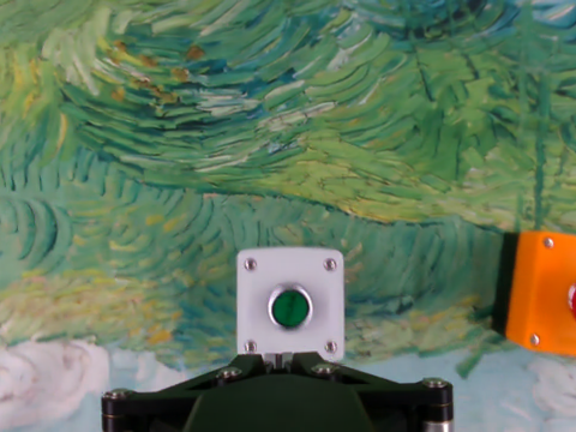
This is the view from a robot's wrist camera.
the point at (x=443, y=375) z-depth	423 millimeters
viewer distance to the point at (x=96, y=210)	425 millimeters
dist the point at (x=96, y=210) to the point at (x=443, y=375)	300 millimeters
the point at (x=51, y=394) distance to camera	420 millimeters
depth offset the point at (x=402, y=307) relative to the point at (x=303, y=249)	71 millimeters
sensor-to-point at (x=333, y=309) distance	352 millimeters
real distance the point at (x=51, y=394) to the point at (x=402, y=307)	282 millimeters
